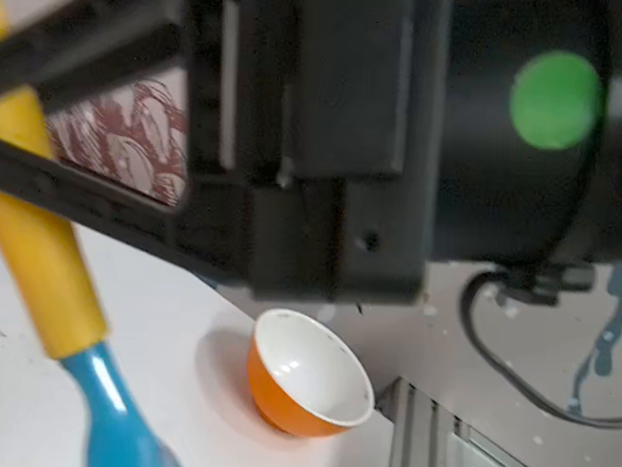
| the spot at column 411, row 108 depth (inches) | 4.2 |
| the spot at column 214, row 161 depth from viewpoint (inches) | 4.9 |
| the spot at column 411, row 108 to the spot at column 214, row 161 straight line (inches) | 1.5 |
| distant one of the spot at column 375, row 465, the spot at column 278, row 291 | spot at column 375, row 465 |
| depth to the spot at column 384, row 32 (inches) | 4.1 |
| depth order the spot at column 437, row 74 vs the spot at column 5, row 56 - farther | spot at column 5, row 56 |
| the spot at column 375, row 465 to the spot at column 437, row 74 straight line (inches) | 20.8 |
